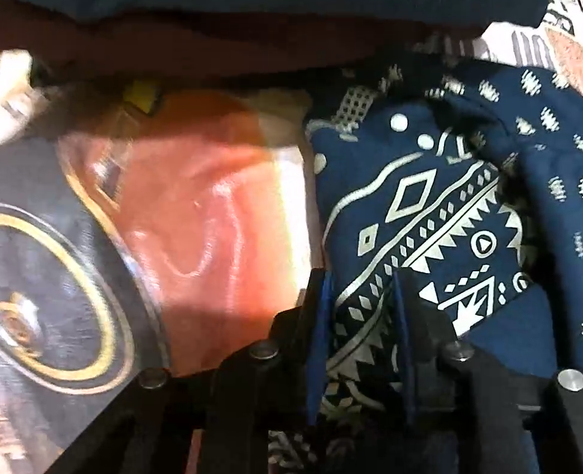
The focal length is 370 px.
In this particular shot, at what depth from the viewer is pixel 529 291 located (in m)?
0.123

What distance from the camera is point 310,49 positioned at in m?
0.144

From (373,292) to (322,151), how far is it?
2.58 inches

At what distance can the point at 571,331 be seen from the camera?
0.108 metres

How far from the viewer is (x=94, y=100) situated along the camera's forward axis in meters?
0.170

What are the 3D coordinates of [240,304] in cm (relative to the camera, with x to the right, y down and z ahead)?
(-2.3, 3.0, 15.9)

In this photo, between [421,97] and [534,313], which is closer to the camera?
[534,313]

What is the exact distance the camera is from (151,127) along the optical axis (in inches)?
6.85

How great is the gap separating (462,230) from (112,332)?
0.149 m

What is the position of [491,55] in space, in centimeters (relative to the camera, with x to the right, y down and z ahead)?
(12.6, -11.7, 19.2)

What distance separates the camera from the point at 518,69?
5.62 inches

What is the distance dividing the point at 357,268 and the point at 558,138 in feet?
0.382

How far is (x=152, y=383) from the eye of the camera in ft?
0.247

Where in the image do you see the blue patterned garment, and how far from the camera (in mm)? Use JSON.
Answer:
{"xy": [576, 221], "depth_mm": 119}

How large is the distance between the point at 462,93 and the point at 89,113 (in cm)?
18.6

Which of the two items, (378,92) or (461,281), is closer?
(461,281)

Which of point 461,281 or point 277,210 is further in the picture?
point 277,210

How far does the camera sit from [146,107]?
6.94 inches
